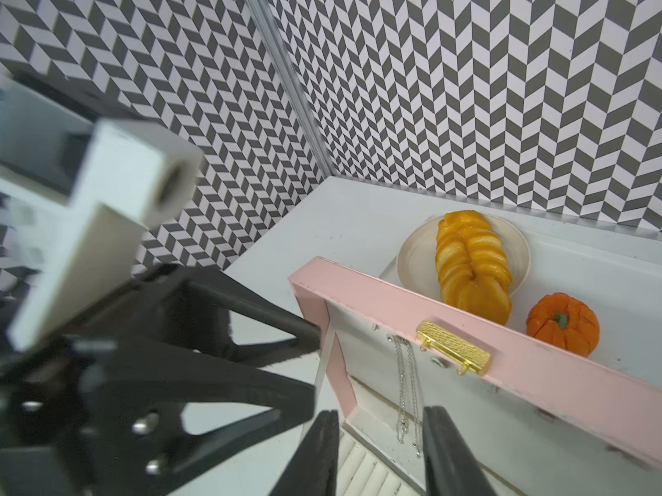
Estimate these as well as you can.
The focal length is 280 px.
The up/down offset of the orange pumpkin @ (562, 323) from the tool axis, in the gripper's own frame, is 11 centimetres down.
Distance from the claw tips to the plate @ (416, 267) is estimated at 39 centimetres.
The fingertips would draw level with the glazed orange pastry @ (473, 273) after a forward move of 26 centimetres.
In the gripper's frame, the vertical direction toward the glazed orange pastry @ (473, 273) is down.
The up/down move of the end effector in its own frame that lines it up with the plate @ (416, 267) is 13 centimetres down.
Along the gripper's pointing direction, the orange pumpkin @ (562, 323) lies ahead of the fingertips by 18 centimetres.
